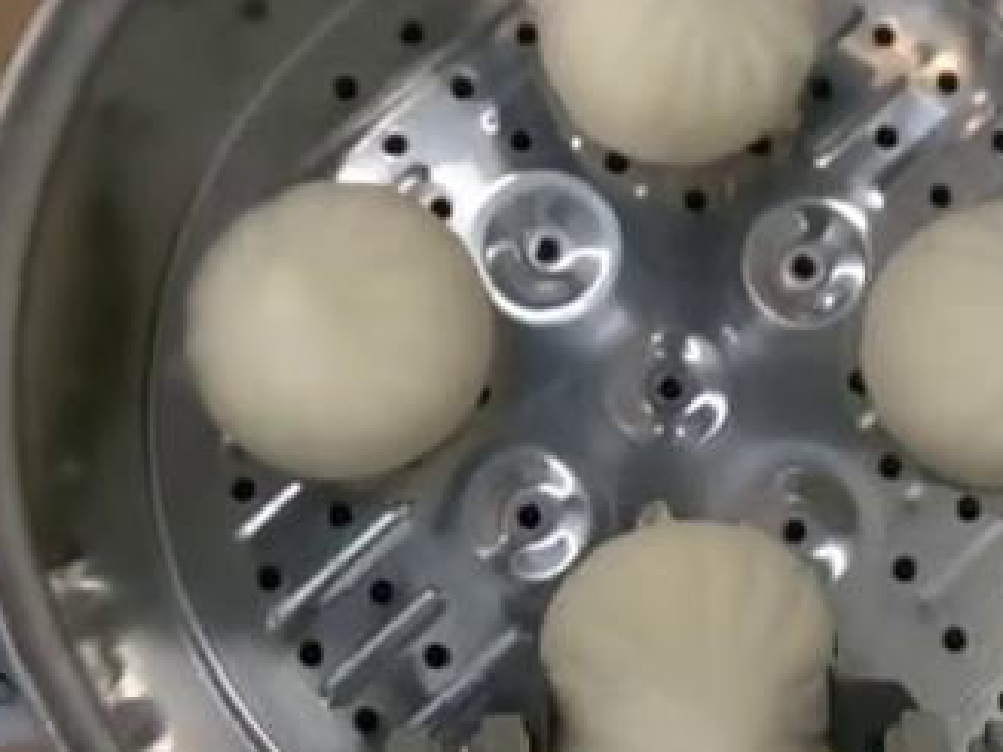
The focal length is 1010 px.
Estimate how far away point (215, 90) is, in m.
0.27
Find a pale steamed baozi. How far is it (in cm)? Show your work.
Location: (680, 4)
Endpoints: (542, 27), (814, 27)
Span in pixels = 814 - 542 = 272 px
Physical span ≈ 6.9 cm
Depth = focal length · physical span / span in pixels = 1010 · 6.9 / 272 = 25.6 cm
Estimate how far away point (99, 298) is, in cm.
24.6
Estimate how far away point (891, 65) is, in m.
0.28
